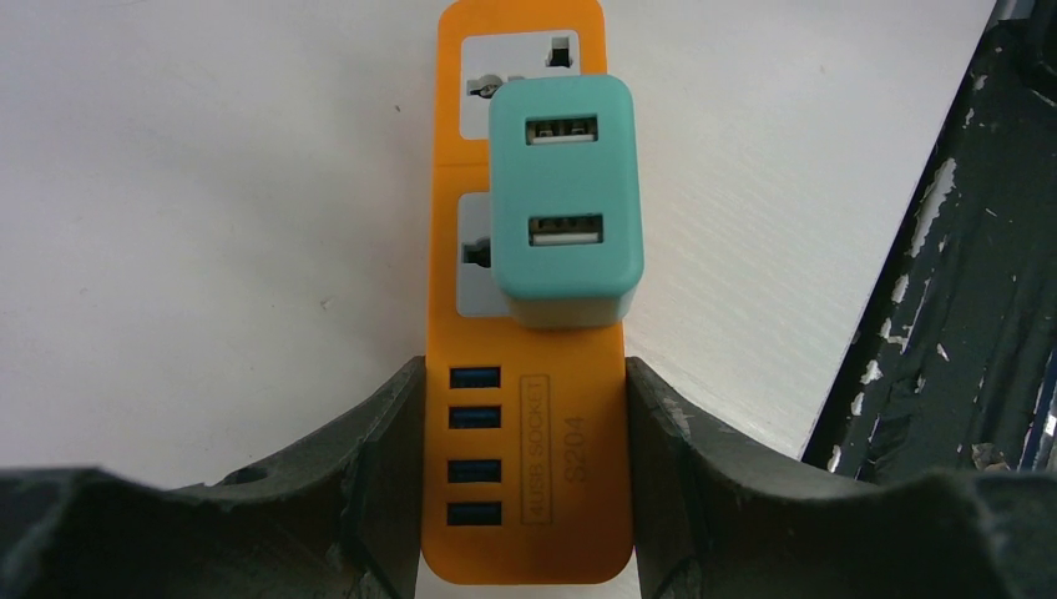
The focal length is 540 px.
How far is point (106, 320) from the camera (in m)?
0.15
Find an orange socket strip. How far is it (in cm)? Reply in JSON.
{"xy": [556, 542], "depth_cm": 11.9}
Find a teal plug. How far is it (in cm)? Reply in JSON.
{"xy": [566, 215], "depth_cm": 8.9}
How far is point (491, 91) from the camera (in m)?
0.15
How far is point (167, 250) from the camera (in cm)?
15.9
